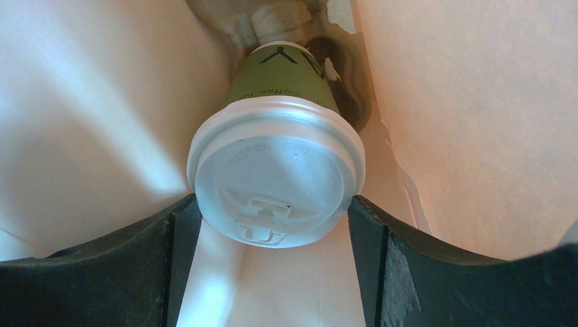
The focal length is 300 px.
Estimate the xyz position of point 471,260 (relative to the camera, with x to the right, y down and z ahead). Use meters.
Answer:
(0.040, 0.021, 0.065)

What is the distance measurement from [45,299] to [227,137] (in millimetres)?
75

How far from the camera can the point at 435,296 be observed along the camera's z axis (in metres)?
0.063

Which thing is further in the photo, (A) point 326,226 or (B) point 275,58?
(B) point 275,58

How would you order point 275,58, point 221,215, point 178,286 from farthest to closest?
point 275,58, point 221,215, point 178,286

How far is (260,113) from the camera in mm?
114

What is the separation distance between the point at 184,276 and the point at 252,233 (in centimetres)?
3.5

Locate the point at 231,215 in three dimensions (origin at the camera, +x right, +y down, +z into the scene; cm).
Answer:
(-2.7, 2.2, 13.5)

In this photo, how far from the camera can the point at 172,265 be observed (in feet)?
0.355

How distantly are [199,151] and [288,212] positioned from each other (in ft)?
0.157

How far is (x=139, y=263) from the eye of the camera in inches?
3.35

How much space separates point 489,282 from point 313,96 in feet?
0.319

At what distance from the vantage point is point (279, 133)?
0.112 meters

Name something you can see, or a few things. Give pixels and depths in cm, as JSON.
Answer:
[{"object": "takeout coffee", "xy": [276, 180], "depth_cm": 12.6}]

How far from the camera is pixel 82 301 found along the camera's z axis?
0.200 ft

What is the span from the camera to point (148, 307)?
3.56 inches

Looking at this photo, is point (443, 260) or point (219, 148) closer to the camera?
point (443, 260)

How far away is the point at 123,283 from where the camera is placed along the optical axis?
7.6 centimetres
